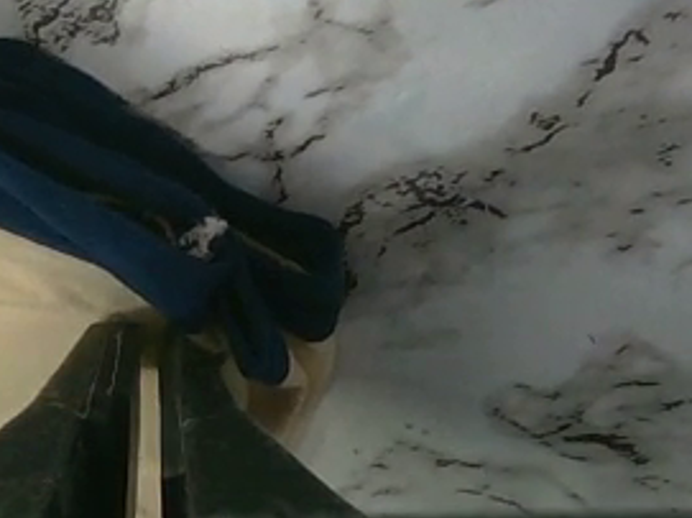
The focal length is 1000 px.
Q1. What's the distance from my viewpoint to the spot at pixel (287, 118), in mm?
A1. 133 millimetres

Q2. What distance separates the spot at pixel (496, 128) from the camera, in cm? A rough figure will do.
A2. 12 centimetres

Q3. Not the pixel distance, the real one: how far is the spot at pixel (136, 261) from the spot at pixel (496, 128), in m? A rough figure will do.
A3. 0.05 metres

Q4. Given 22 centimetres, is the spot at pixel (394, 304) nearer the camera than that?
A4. yes

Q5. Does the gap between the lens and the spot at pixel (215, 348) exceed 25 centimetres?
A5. no

